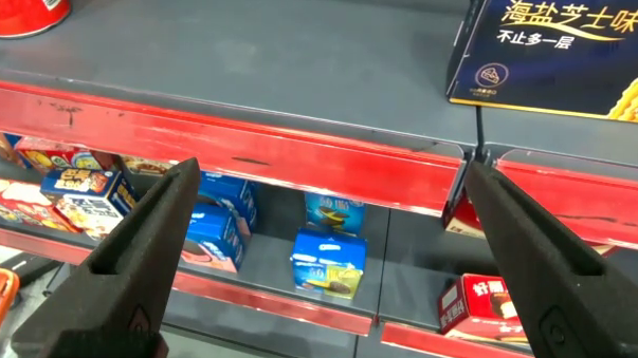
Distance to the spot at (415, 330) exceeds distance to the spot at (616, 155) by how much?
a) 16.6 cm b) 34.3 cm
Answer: b
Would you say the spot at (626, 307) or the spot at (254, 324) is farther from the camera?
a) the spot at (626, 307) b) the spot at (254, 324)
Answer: b
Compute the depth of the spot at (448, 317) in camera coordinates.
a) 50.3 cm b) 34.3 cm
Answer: a
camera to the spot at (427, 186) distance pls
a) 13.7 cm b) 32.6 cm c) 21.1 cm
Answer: c
